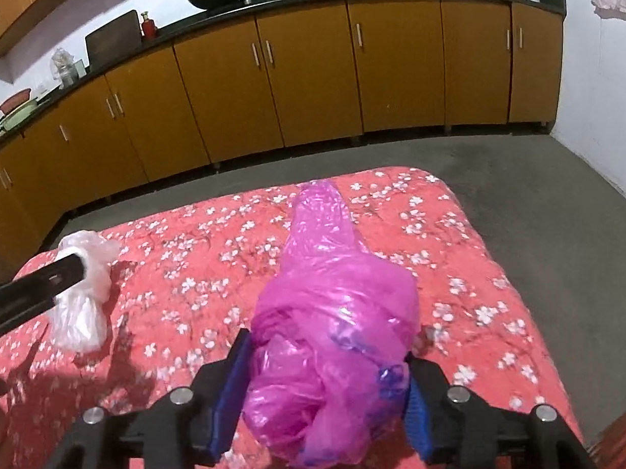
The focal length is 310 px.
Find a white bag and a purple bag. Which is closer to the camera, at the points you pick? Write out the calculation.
White bag: pixel (78, 319), depth ≈ 16.7 cm
Purple bag: pixel (335, 323), depth ≈ 9.4 cm
Comparison: 9.4 < 16.7
Answer: purple bag
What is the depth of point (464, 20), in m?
0.964
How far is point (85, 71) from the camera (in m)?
1.281
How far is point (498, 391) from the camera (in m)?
0.121
